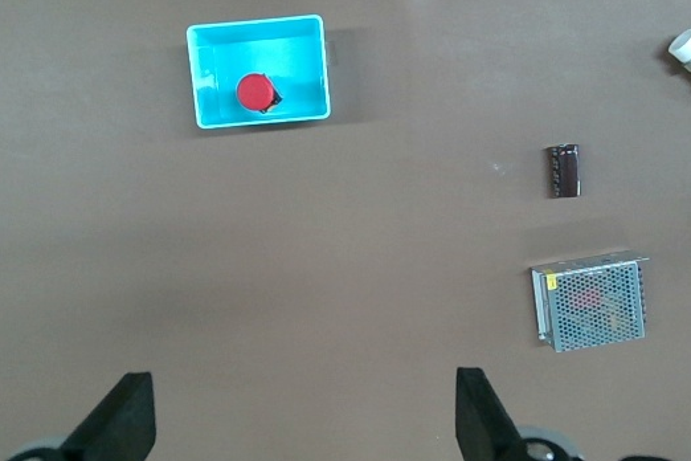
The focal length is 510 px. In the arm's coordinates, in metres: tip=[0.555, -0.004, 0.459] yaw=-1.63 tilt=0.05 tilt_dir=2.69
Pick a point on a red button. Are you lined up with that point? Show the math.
Red button: pixel (254, 90)
Spot straight below the gripper: (339, 188)
Offset right in the image: about -0.085 m
Offset up in the image: about 0.115 m
Image right, in the arm's axes = (cos(yaw), sin(yaw)) = (cos(-1.63), sin(-1.63)) = (-0.059, -0.998)
Image up, in the arm's axes = (-sin(yaw), cos(yaw)) = (0.998, -0.059)
Move = offset right * image right + offset up * image up = -0.085 * (-0.059, -0.998) + 0.115 * (0.998, -0.059) = (0.120, 0.078) m
New position = tip + move = (0.555, -0.004) + (0.120, 0.078) = (0.675, 0.074) m
Distance to move = sqrt(0.120^2 + 0.078^2) = 0.143 m
Lined up (within 0.02 m)? 0.143 >= 0.02, so no
